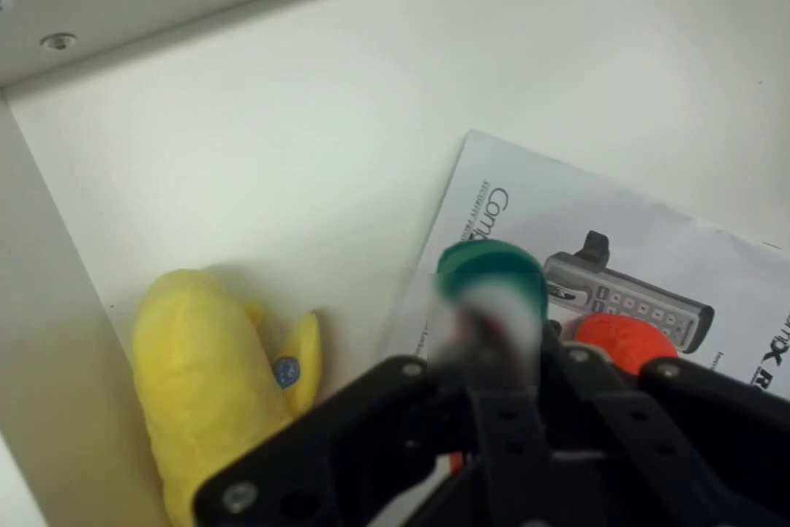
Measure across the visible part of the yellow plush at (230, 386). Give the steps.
Actual size ≈ 7.1 cm
Edges: (142, 409), (321, 363)
Size in the image = √((321 - 142)² + (409 - 363)²) = 185 px
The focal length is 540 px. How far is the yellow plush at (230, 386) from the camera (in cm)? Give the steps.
Distance from the camera = focal length × actual size / size in the image = 540 × 7.1 / 185 = 20.7 cm
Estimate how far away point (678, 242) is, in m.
0.265
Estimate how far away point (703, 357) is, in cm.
27.4
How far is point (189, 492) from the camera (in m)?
0.207
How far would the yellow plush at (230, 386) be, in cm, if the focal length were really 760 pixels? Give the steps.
Distance from the camera = focal length × actual size / size in the image = 760 × 7.1 / 185 = 29.2 cm
